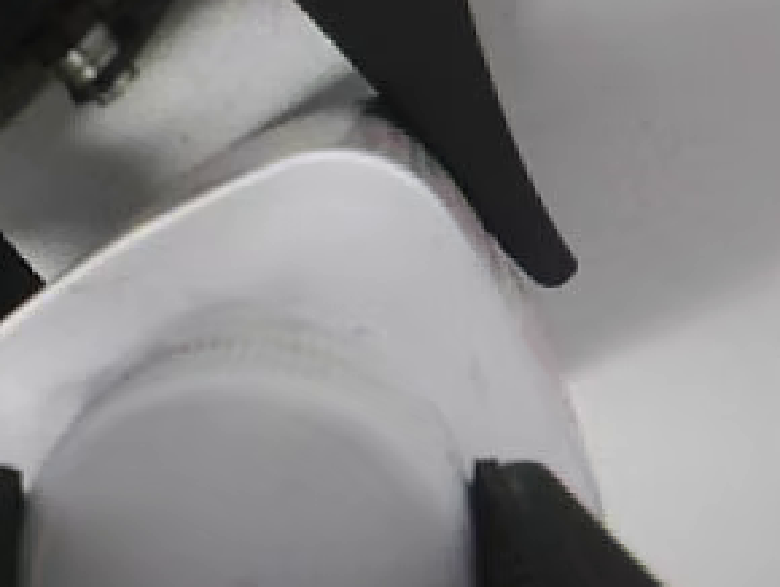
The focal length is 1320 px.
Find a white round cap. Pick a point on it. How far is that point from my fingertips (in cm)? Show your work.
Where the fingertips would meet: at (251, 564), depth: about 12.1 cm
White round cap: at (248, 572), depth: about 10.5 cm
Ahead = object depth - fingertip depth = 10.5 - 12.1 = -1.6 cm
Right of the fingertips: about 0.0 cm
Down from the fingertips: about -0.3 cm
Distance = sqrt(ahead^2 + right^2 + down^2) = sqrt((-1.6)^2 + 0.0^2 + (-0.3)^2) = 1.6 cm
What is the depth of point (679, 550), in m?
0.234
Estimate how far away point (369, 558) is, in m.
0.105
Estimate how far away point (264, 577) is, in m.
0.105
